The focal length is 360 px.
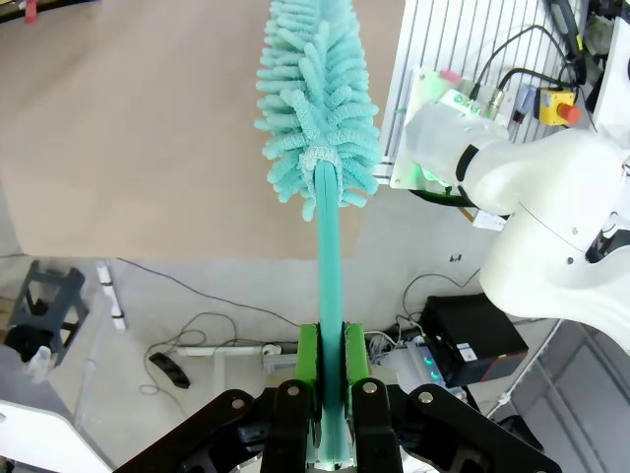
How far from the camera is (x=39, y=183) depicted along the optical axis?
0.424 meters

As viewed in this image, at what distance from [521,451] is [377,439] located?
39mm

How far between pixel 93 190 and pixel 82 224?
6.6 centimetres

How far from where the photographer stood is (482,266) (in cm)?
42.2

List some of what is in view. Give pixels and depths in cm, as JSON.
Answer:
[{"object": "duster", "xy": [318, 100], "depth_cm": 17.0}]

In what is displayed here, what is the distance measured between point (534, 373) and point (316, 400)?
12.005 ft

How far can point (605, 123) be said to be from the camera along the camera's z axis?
581mm

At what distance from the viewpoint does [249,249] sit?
564 mm

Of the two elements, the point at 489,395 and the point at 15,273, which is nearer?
the point at 15,273

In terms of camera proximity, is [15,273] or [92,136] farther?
[15,273]

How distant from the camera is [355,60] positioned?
183 mm

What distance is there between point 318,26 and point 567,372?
134.95 inches

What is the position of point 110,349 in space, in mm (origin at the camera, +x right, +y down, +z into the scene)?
(-1264, 635, 1829)

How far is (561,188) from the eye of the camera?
325 mm

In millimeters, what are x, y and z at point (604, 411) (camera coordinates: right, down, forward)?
(2294, 1356, 1988)

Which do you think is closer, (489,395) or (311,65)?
(311,65)

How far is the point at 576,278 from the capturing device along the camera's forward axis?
343mm

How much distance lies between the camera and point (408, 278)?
73.94 inches
